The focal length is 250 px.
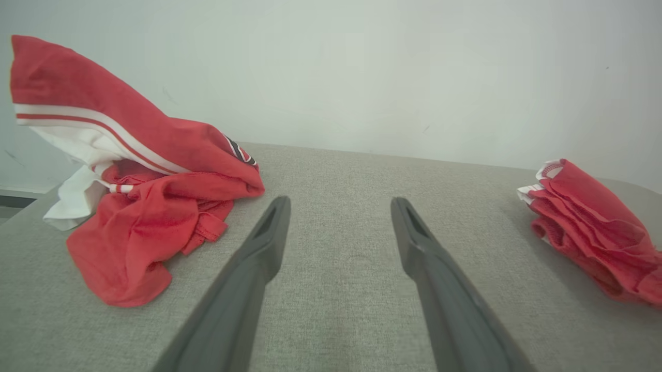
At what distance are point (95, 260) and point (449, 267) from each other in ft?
0.774

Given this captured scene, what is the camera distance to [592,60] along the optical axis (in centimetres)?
50.9

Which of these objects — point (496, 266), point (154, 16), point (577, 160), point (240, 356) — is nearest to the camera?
point (240, 356)

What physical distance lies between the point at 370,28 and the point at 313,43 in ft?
0.374

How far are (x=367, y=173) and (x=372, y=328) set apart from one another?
22.0 cm

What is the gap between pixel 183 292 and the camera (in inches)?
7.16

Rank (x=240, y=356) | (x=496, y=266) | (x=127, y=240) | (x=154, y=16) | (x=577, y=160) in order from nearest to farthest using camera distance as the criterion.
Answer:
1. (x=240, y=356)
2. (x=127, y=240)
3. (x=496, y=266)
4. (x=154, y=16)
5. (x=577, y=160)

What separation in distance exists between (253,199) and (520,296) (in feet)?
0.884

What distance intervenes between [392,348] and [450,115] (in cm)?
55.4

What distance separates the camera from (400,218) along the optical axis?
0.100 metres

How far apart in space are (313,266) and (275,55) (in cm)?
46.0

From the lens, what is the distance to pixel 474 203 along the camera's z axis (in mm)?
313

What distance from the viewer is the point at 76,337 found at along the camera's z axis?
0.493 feet

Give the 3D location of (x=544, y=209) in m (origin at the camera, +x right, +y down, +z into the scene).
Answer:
(0.226, 0.015, 0.252)

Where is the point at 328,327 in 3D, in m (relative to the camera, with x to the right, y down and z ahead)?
(-0.001, 0.093, 0.172)

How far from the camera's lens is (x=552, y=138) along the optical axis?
607 millimetres

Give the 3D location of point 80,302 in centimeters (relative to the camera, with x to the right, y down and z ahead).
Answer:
(-17.9, 7.8, 16.9)

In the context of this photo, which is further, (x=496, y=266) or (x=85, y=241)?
(x=496, y=266)

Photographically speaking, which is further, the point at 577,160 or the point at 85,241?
the point at 577,160

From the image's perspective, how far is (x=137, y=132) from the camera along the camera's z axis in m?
0.199

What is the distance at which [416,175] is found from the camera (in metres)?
0.366

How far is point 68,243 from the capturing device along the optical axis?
18.4cm

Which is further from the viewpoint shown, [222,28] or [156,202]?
[222,28]
